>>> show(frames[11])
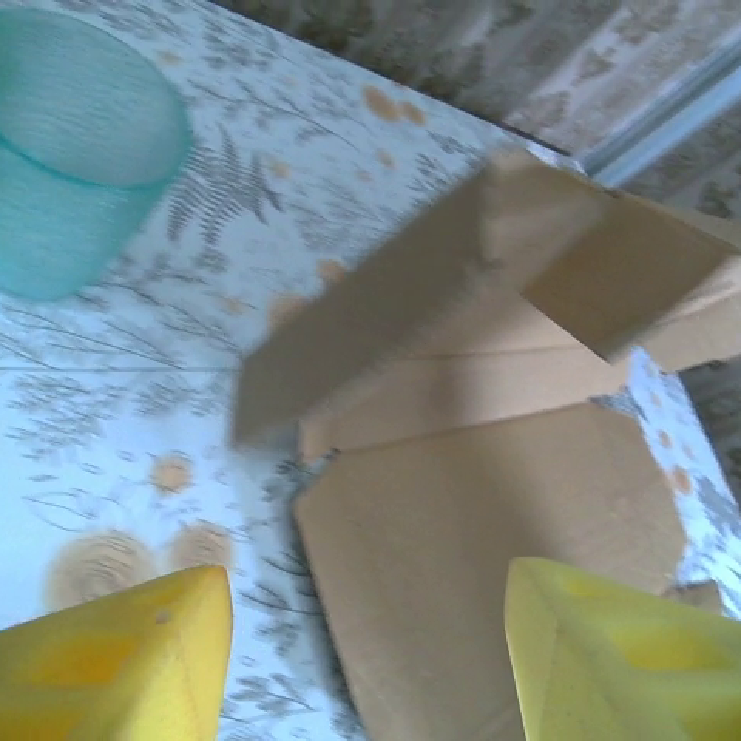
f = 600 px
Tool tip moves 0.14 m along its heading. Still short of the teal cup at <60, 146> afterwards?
Yes.
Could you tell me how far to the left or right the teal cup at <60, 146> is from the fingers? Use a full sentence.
To be in line with the teal cup at <60, 146>, the fingertips should slide 0.133 m to the left.
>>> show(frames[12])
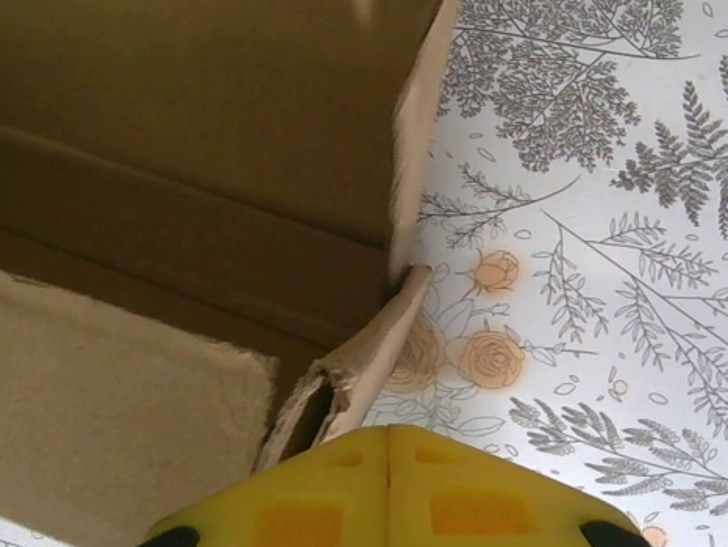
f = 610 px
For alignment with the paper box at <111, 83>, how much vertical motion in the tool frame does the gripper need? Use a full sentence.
In end-effector coordinates, the vertical delta from the gripper's pointing axis to the paper box at <111, 83> is 0.017 m up.
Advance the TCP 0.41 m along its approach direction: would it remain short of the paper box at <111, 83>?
No.
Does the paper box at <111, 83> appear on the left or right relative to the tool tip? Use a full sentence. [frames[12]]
To bring the tool in line with the paper box at <111, 83>, nudge it left.
